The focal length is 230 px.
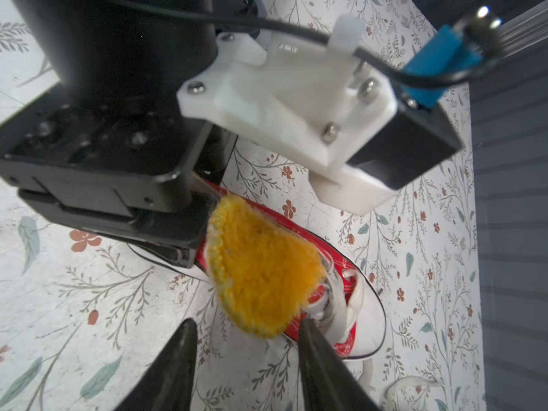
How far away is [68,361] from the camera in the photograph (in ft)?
0.415

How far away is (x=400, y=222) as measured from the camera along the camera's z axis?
0.343 metres

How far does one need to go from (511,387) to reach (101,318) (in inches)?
24.38

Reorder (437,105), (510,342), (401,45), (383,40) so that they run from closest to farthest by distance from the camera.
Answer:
1. (437,105)
2. (383,40)
3. (401,45)
4. (510,342)

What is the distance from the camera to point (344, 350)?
0.692ft

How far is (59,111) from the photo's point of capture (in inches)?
2.73

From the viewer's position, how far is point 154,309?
0.511 feet

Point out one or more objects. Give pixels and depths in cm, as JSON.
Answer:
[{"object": "fuzzy orange insole", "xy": [263, 278], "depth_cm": 8.8}]

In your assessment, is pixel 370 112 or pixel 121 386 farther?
pixel 121 386

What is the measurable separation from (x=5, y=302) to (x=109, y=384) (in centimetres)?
7.5

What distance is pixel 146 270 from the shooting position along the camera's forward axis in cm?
15.5

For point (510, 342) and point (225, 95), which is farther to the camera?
point (510, 342)

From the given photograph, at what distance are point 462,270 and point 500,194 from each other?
0.645ft

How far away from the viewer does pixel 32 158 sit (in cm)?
5.9

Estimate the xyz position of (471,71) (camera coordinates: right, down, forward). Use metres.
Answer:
(0.054, -0.035, 0.069)

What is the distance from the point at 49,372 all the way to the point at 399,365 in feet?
1.132

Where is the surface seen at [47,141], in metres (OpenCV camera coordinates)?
(-0.068, -0.018, 0.062)

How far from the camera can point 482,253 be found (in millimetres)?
505
